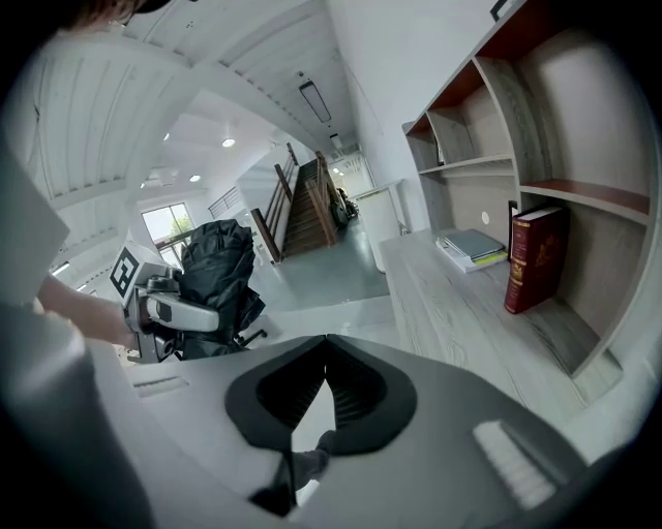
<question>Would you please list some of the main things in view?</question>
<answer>Shelves, books, a staircase, a window, black fabric, ceiling lights and a gripper</answer>
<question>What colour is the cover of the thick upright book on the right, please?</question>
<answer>Dark red</answer>
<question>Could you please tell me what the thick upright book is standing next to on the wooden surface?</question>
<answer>A small stack of books or notebooks</answer>
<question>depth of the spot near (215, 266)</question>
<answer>approx. 15.8 centimeters</answer>
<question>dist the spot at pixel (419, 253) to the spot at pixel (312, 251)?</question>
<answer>approx. 263.1 centimeters</answer>
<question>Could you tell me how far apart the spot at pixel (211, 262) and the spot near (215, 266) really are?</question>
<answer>approx. 0.6 centimeters</answer>
